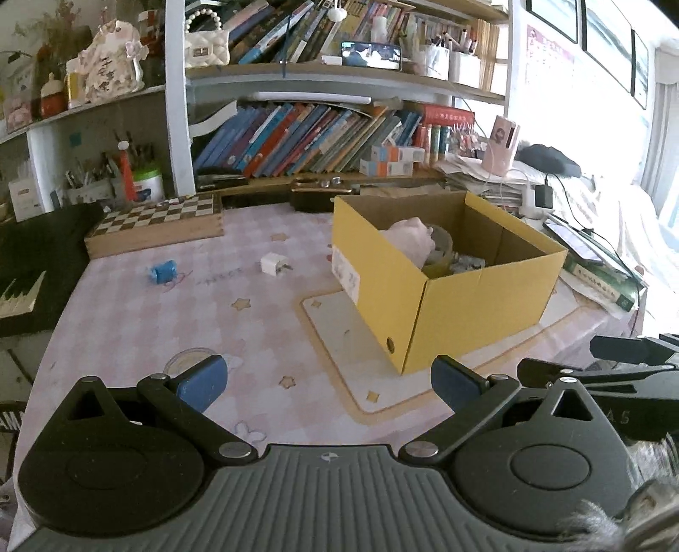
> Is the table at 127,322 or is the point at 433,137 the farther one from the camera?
point at 433,137
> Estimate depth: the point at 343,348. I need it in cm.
34.1
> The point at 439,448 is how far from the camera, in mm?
59
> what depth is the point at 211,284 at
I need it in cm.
43.7
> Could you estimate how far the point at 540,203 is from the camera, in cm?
70.1
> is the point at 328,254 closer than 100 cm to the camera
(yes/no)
Yes
